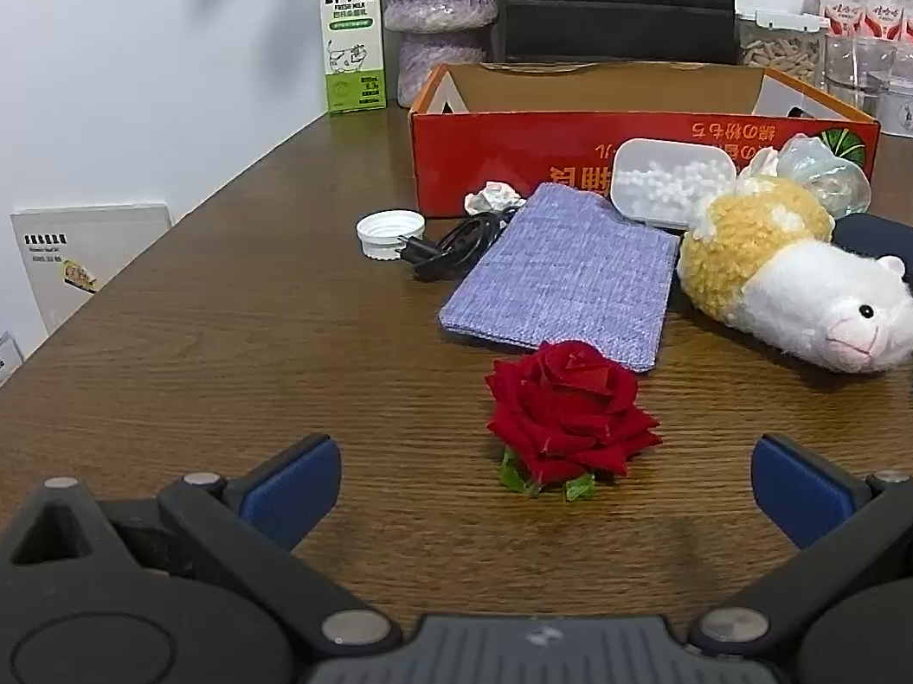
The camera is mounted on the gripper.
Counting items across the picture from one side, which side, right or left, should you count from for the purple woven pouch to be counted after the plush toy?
right

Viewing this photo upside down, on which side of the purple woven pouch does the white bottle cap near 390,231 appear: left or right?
right

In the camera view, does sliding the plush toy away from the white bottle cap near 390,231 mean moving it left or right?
right

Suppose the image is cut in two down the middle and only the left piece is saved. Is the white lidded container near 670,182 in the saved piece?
no

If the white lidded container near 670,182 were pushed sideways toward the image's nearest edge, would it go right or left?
right

